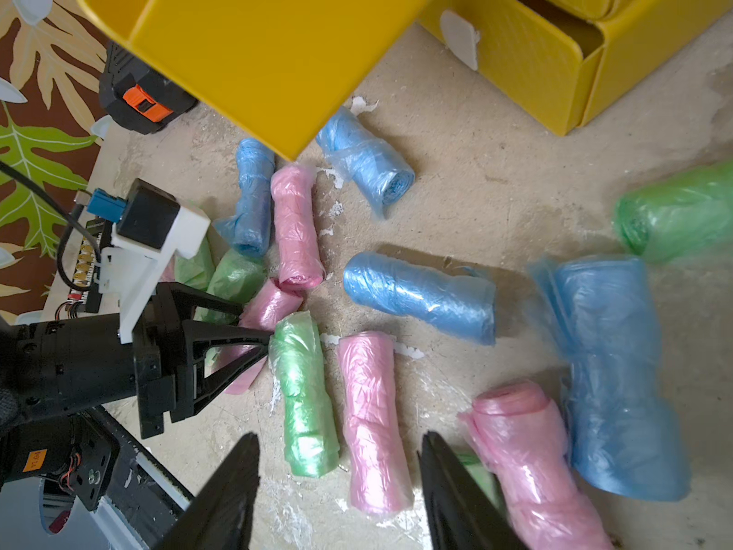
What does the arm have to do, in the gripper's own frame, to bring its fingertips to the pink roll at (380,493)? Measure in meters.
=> Right 0.025 m / down 0.105 m / forward 0.048 m
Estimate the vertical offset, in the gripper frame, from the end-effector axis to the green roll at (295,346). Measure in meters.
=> Down 0.064 m
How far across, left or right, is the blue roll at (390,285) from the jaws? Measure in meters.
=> Right 0.033 m
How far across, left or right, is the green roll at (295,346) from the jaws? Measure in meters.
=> Left 0.034 m
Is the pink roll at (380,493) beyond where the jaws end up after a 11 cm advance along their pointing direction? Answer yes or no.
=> No
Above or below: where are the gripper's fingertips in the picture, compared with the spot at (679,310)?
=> Below
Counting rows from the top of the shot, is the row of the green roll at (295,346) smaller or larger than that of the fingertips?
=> Smaller
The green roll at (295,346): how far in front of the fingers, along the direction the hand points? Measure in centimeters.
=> About 12.6 cm
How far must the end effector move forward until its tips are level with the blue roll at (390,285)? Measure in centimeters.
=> About 11.8 cm
